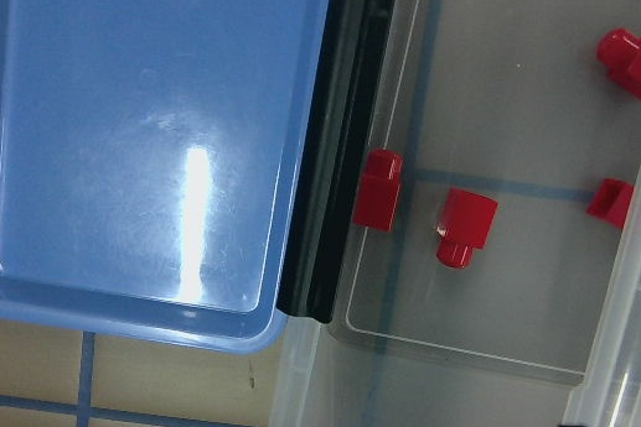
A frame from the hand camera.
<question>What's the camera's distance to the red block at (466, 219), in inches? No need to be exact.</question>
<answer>17 inches</answer>
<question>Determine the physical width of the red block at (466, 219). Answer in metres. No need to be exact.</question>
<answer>0.04 metres</answer>
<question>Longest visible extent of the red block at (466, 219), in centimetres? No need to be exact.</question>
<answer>6 centimetres</answer>
